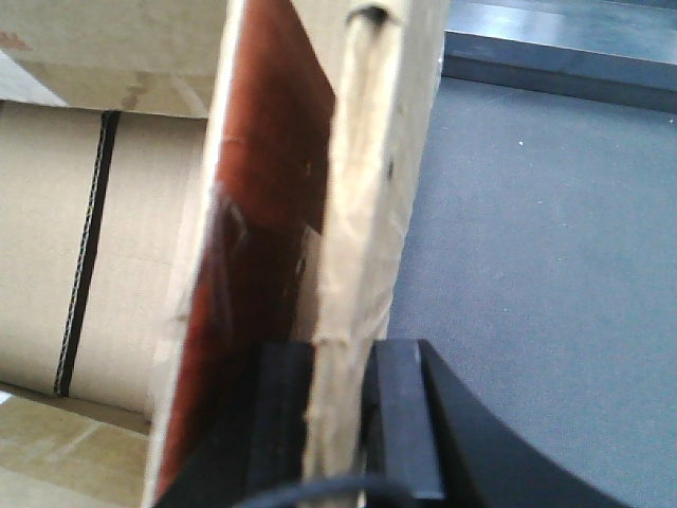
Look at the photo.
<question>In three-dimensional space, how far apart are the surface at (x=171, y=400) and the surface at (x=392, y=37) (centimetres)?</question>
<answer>7 centimetres</answer>
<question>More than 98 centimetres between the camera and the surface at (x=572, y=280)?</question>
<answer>no</answer>
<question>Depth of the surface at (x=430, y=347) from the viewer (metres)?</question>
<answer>0.10 metres</answer>
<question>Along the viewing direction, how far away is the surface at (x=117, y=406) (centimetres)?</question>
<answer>29 centimetres</answer>
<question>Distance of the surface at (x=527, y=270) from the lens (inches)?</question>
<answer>23 inches</answer>
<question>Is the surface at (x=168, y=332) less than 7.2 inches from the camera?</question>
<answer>no</answer>
